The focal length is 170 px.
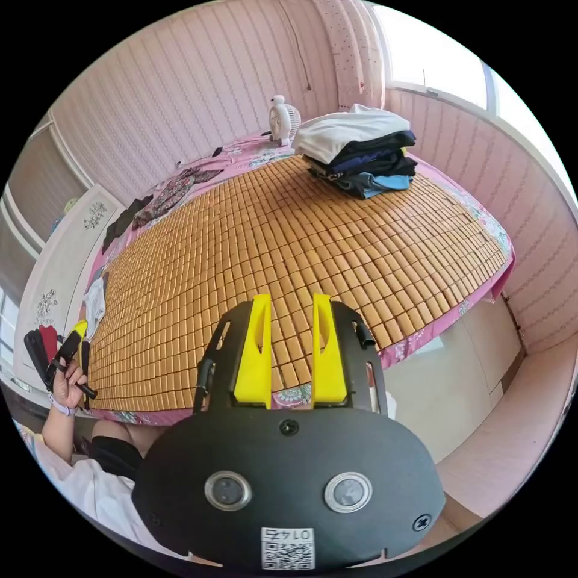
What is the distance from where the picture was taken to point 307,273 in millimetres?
323

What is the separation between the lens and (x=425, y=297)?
0.808ft

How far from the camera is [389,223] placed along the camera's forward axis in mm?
329

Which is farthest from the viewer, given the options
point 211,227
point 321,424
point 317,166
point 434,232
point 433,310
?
point 211,227

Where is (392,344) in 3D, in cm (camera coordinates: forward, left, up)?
(23.9, -16.7, -8.0)

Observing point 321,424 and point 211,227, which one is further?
point 211,227

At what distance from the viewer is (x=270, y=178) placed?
53.7 cm

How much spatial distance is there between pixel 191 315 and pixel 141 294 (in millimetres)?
278

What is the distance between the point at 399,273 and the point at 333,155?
0.908 ft

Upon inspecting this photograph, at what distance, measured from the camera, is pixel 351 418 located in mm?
45

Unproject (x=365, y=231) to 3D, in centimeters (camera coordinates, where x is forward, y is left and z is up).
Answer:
(33.7, -16.5, 14.0)

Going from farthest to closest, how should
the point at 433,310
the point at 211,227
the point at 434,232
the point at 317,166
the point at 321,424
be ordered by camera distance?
the point at 211,227 → the point at 317,166 → the point at 434,232 → the point at 433,310 → the point at 321,424

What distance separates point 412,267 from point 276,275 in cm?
27.3

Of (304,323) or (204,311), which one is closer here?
(304,323)

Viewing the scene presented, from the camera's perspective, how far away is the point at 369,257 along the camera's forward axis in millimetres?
308

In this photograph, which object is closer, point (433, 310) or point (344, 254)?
point (433, 310)

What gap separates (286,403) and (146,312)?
17.72 inches

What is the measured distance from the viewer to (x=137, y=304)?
0.412 m

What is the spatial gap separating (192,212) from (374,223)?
64.0 cm

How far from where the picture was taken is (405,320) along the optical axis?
244 millimetres

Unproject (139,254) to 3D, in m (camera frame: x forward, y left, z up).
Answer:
(0.548, 0.650, 0.176)

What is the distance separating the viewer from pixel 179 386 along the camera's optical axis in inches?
10.77

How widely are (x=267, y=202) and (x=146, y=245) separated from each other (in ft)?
1.866
